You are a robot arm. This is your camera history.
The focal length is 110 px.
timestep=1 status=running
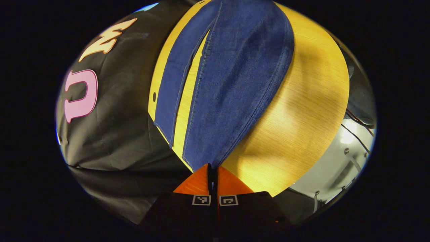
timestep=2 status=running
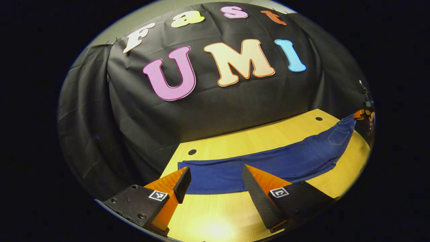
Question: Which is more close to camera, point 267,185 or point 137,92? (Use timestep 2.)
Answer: Point 267,185.

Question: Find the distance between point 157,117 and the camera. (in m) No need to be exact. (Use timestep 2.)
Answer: 0.60 m.

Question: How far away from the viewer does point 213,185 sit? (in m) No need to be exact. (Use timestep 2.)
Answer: 0.33 m.

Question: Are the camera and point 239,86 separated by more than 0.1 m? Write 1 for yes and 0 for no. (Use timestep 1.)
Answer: 1

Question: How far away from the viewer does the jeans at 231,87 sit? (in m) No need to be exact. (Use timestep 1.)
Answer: 0.16 m.

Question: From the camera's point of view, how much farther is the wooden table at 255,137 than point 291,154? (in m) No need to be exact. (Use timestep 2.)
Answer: 0.23 m.

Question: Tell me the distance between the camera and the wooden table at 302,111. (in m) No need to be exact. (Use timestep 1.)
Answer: 0.10 m.

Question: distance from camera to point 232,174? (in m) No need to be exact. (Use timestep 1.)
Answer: 0.11 m.

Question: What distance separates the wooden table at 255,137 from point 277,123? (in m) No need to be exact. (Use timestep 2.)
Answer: 0.20 m.

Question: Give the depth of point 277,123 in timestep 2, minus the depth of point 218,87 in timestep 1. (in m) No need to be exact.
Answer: 0.42 m.

